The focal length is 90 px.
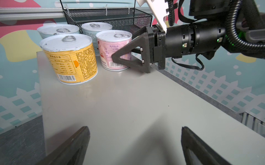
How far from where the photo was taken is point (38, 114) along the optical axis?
0.504 m

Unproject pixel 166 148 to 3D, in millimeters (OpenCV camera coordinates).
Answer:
(36, 73, 103)

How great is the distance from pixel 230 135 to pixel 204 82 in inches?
27.43

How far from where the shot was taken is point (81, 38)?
0.174 m

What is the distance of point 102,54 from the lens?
19.3cm

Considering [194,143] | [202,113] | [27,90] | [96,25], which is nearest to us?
[194,143]

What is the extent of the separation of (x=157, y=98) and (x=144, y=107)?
30 millimetres

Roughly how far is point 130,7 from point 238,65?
0.680 metres

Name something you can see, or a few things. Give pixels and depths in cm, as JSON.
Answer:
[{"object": "upright pink can", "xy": [109, 47], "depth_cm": 17.7}]

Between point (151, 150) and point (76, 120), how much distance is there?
9.8 centimetres

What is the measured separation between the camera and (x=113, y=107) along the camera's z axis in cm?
13.7

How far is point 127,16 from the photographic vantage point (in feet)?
1.769

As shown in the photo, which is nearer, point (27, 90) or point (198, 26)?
point (198, 26)

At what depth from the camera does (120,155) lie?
0.315ft

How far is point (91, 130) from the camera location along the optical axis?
112 millimetres

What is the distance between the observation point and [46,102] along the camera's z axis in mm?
137

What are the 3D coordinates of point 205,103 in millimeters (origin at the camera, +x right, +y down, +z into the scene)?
(117, 38, 154)

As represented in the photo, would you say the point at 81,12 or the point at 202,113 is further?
the point at 81,12
